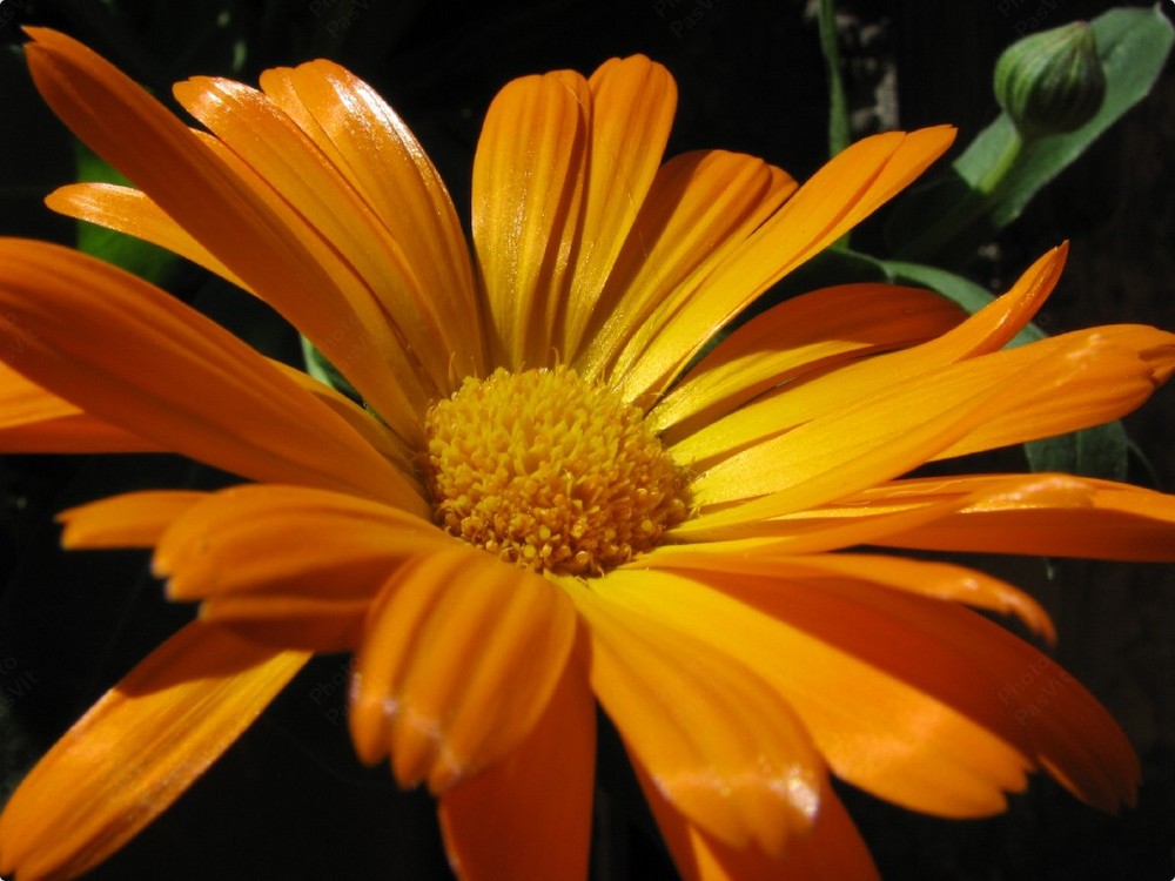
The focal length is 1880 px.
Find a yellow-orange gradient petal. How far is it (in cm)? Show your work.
Location: (904, 690)
Edge pixels: (612, 582), (1134, 779)
Size in pixels = √((1134 − 612)² + (779 − 582)²) = 558 px
Real size ≈ 2.6 cm
Depth = focal length × real size / size in pixels = 1880 × 2.6 / 558 = 8.8 cm
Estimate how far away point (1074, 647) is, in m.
0.15
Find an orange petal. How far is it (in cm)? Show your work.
Location: (901, 425)
Edge pixels: (693, 489), (1134, 355)
Size in pixels = √((1134 − 693)² + (489 − 355)²) = 461 px
Real size ≈ 2.5 cm
Depth = focal length × real size / size in pixels = 1880 × 2.5 / 461 = 10.2 cm
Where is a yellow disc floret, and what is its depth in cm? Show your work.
Location: (551, 472)
Edge pixels: (427, 430), (685, 515)
Size in pixels = √((685 − 427)² + (515 − 430)²) = 272 px
Real size ≈ 1.6 cm
Depth = focal length × real size / size in pixels = 1880 × 1.6 / 272 = 11.1 cm
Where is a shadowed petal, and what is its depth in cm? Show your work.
Location: (226, 214)
Edge pixels: (28, 31), (420, 401)
Size in pixels = √((420 − 28)² + (401 − 31)²) = 539 px
Real size ≈ 2.8 cm
Depth = focal length × real size / size in pixels = 1880 × 2.8 / 539 = 9.8 cm
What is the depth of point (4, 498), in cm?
13.0
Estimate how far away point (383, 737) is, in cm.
7.7
